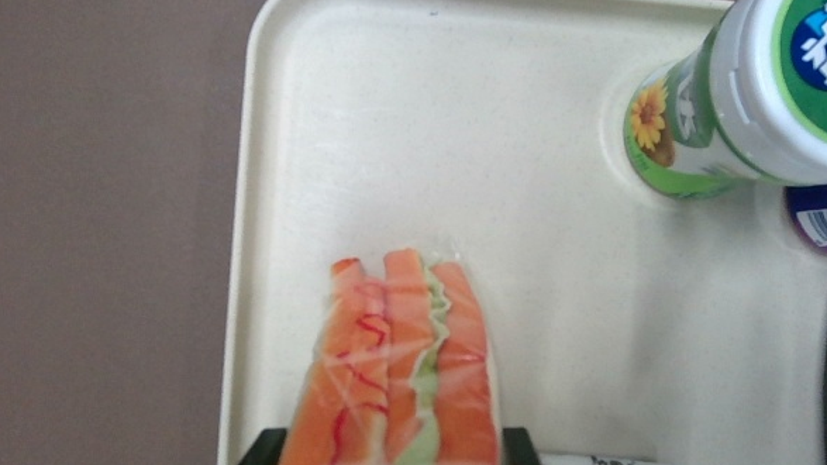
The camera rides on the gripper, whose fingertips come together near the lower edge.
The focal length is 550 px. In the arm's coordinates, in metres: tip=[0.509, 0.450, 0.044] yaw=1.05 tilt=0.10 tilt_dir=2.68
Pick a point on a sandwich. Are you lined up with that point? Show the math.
Sandwich: at (398, 386)
Spot straight below the gripper: (398, 446)
Gap right in the picture: about 0.003 m
Gap up in the picture: about 0.023 m
Picture right, in the arm's axes = (cos(yaw), sin(yaw)) = (cos(1.05), sin(1.05)) = (0.498, 0.867)
Picture up, in the arm's axes = (-sin(yaw), cos(yaw)) = (-0.867, 0.498)
Move = gap right * picture right + gap up * picture up = 0.003 * (0.498, 0.867) + 0.023 * (-0.867, 0.498) = (-0.018, 0.014) m
Goal = tip + move = (0.509, 0.450) + (-0.018, 0.014) = (0.491, 0.464) m
Distance to move = sqrt((-0.018)^2 + 0.014^2) = 0.023 m
Lined up (within 0.02 m)? 0.023 >= 0.02, so no
